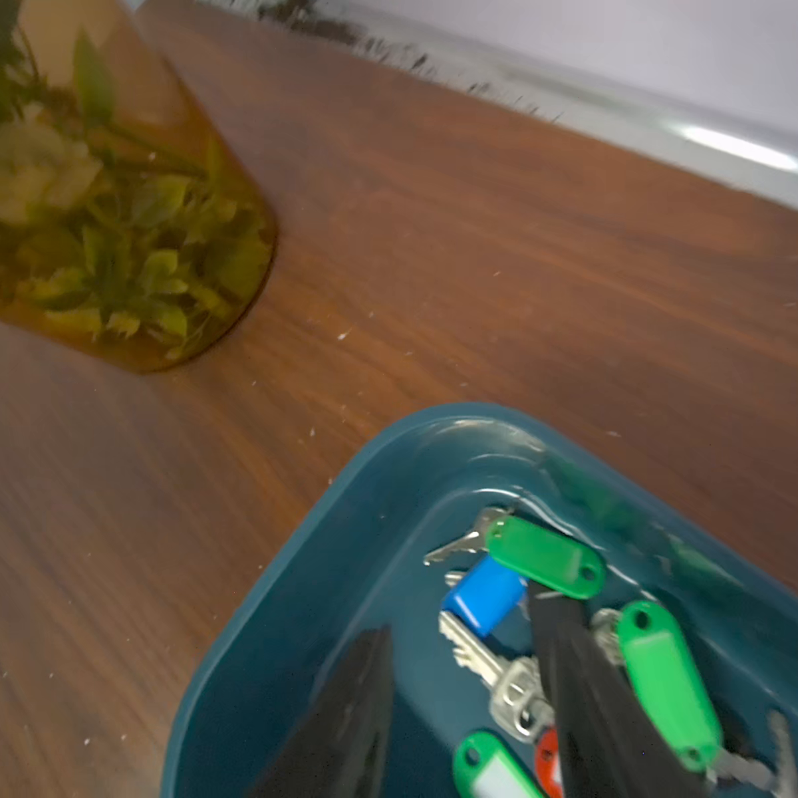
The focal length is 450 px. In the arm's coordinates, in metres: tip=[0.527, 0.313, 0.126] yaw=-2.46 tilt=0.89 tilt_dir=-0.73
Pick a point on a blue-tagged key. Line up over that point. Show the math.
Blue-tagged key: pixel (489, 591)
Going straight down, the gripper lands at: (499, 633)
Offset right in the image ~ -0.003 m
Offset up in the image ~ 0.015 m
Image right, in the arm's axes = (cos(yaw), sin(yaw)) = (cos(-2.46), sin(-2.46)) = (-0.777, -0.630)
Image up, in the arm's axes = (-sin(yaw), cos(yaw)) = (0.630, -0.777)
Move = offset right * image right + offset up * image up = -0.003 * (-0.777, -0.630) + 0.015 * (0.630, -0.777) = (0.012, -0.010) m
Target = tip + move = (0.527, 0.313) + (0.012, -0.010) = (0.539, 0.303) m
Length of the move = sqrt(0.012**2 + (-0.010)**2) = 0.016 m
Lined up already (within 0.02 m)? 0.016 < 0.02, so yes
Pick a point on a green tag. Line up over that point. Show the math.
Green tag: pixel (476, 755)
Going straight down, the gripper lands at: (499, 633)
Offset right in the image ~ -0.011 m
Offset up in the image ~ -0.041 m
Image right, in the arm's axes = (cos(yaw), sin(yaw)) = (cos(-2.46), sin(-2.46)) = (-0.777, -0.630)
Image up, in the arm's axes = (-sin(yaw), cos(yaw)) = (0.630, -0.777)
Move = offset right * image right + offset up * image up = -0.011 * (-0.777, -0.630) + (-0.041) * (0.630, -0.777) = (-0.017, 0.039) m
Target = tip + move = (0.527, 0.313) + (-0.017, 0.039) = (0.510, 0.352) m
Length of the move = sqrt((-0.017)**2 + 0.039**2) = 0.043 m
Lined up already (within 0.02 m)? 0.043 >= 0.02, so no
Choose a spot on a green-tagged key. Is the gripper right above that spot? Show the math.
Green-tagged key: pixel (551, 558)
Going straight down, the gripper lands at: (499, 633)
Offset right in the image ~ 0.023 m
Offset up in the image ~ 0.027 m
Image right, in the arm's axes = (cos(yaw), sin(yaw)) = (cos(-2.46), sin(-2.46)) = (-0.777, -0.630)
Image up, in the arm's axes = (-sin(yaw), cos(yaw)) = (0.630, -0.777)
Move = offset right * image right + offset up * image up = 0.023 * (-0.777, -0.630) + 0.027 * (0.630, -0.777) = (-0.001, -0.035) m
Target = tip + move = (0.527, 0.313) + (-0.001, -0.035) = (0.526, 0.278) m
Length of the move = sqrt((-0.001)**2 + (-0.035)**2) = 0.035 m
Lined up (within 0.02 m)? 0.035 >= 0.02, so no
